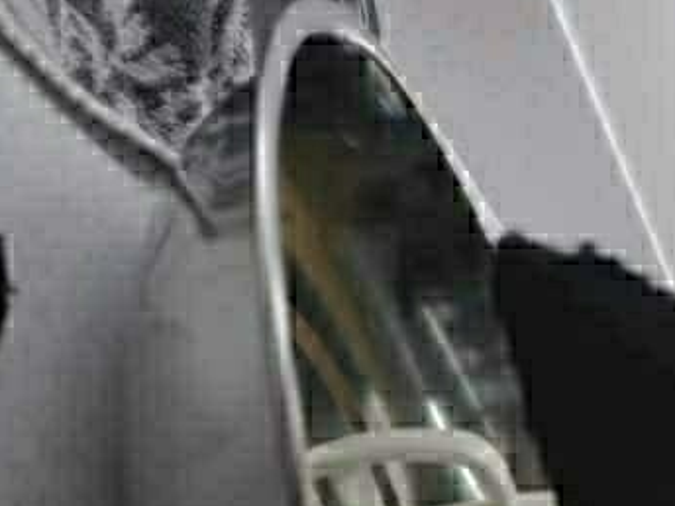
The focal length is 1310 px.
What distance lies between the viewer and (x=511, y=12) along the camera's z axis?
72.2cm

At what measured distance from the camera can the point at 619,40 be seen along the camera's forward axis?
0.766 metres

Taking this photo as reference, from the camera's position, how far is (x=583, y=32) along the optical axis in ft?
2.485

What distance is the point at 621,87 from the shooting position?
812 mm

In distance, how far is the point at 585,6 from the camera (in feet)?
2.412

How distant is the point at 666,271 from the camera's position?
1.050 m

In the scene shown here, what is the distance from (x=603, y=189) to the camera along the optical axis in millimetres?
916

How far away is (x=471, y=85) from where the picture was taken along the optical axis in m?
0.760
